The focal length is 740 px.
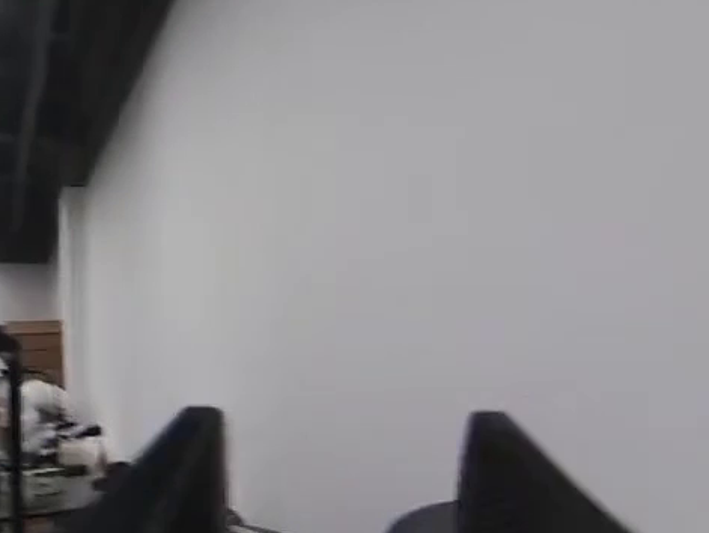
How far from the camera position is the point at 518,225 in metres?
1.053

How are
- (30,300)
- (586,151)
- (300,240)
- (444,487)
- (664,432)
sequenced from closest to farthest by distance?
(664,432)
(586,151)
(444,487)
(300,240)
(30,300)

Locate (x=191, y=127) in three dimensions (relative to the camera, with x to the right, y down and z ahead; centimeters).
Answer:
(-53.3, -45.7, 242.5)

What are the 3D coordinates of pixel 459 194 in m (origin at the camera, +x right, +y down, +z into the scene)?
(0.166, -0.113, 1.172)

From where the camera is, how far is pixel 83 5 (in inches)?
152.66

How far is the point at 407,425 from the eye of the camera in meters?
1.286

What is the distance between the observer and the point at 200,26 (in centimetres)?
239.1

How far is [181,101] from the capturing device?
2.548m

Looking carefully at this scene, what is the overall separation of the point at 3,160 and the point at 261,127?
477.1 centimetres

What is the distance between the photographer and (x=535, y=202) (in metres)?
1.025

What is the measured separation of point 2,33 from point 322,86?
344.4 centimetres

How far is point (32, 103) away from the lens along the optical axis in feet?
16.106

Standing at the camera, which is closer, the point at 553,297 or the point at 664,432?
the point at 664,432

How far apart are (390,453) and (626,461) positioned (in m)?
0.519

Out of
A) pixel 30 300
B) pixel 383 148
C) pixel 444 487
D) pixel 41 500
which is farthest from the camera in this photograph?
pixel 30 300

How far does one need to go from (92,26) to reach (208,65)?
2071 millimetres

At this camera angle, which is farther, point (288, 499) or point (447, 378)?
point (288, 499)

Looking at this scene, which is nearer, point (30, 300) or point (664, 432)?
point (664, 432)

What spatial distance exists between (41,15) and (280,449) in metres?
3.227

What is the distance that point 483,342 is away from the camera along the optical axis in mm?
1110

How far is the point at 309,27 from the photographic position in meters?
1.694

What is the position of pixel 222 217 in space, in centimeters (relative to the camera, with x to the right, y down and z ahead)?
(-38.0, -14.0, 212.0)

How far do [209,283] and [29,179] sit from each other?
4.518 m
